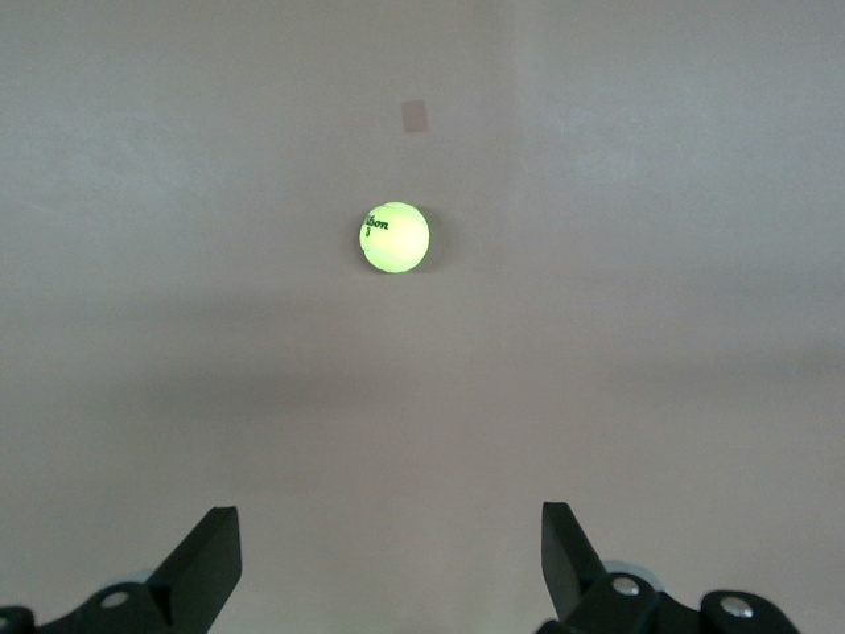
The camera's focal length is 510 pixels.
Q: how far from the tennis ball near (394, 238) are the gripper tips right now
Don't use digits.
A: thirty-four centimetres
